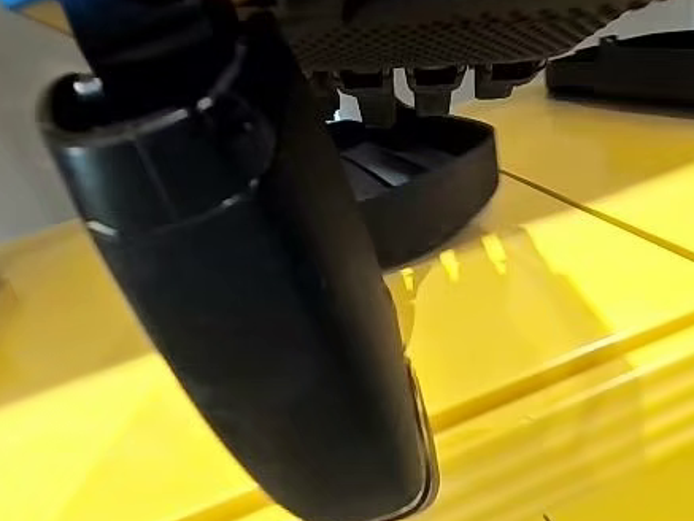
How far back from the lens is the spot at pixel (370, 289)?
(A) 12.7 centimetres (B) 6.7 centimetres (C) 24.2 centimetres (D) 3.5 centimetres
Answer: B
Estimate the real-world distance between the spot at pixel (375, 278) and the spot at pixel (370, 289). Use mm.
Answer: 4 millimetres
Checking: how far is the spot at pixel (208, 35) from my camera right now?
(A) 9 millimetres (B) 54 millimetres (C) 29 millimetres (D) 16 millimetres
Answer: B
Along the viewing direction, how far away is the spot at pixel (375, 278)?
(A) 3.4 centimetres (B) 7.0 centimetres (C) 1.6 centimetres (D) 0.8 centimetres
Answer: B
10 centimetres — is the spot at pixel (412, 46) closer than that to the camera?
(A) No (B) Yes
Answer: B
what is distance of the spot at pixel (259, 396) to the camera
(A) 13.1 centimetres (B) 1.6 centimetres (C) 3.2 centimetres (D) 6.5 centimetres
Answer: D
